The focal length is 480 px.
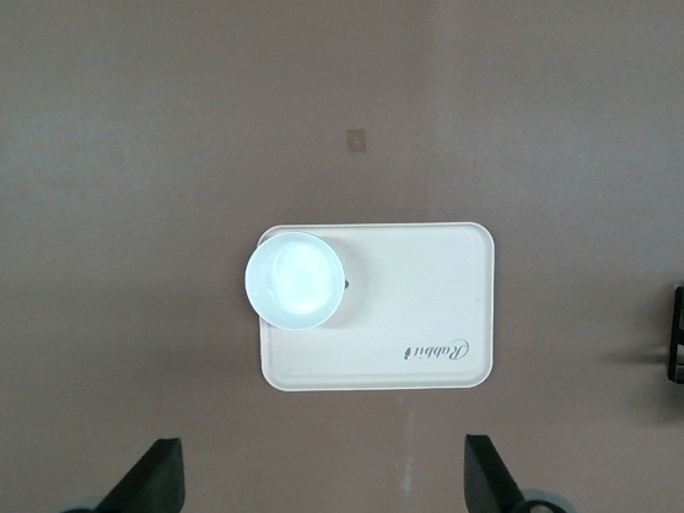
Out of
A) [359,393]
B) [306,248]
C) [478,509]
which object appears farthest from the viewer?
[359,393]

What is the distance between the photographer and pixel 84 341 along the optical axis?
63.9cm

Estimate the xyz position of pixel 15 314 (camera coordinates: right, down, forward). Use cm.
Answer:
(-43.4, 7.8, 63.9)

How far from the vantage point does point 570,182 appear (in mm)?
606

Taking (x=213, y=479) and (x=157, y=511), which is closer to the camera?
(x=157, y=511)

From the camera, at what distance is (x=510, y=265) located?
0.618m

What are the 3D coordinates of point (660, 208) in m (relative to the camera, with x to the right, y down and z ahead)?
(0.416, -0.064, 0.606)

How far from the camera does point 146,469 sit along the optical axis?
128 millimetres

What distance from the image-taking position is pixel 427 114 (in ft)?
1.979

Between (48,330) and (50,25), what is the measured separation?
390 mm

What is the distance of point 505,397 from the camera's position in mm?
633

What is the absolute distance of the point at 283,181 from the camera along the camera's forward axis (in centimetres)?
61.5

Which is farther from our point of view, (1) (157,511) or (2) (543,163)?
(2) (543,163)

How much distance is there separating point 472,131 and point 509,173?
7.2 centimetres

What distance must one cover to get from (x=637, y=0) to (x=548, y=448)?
59.3 centimetres

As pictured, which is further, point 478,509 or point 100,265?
point 100,265

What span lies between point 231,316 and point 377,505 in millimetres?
330

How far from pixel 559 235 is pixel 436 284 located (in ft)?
0.567

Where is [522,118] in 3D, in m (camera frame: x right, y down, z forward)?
(0.230, -0.176, 0.601)

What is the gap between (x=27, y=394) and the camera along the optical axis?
25.49 inches

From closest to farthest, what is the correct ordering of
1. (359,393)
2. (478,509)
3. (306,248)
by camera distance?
(478,509) → (306,248) → (359,393)

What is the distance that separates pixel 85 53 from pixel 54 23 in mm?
50

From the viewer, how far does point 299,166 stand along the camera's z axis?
61.3cm
